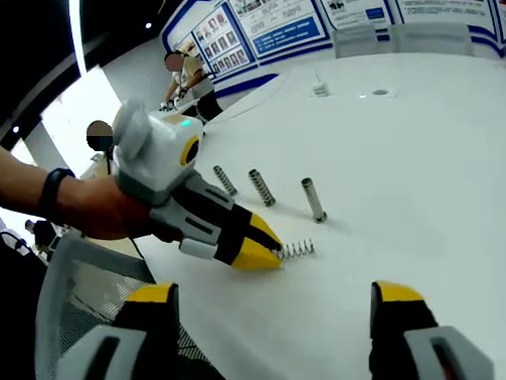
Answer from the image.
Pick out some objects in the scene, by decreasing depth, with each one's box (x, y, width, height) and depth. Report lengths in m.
blue white poster board: [192, 7, 58, 69]; 2.739 m
grey mesh chair: [333, 24, 59, 34]; 1.513 m

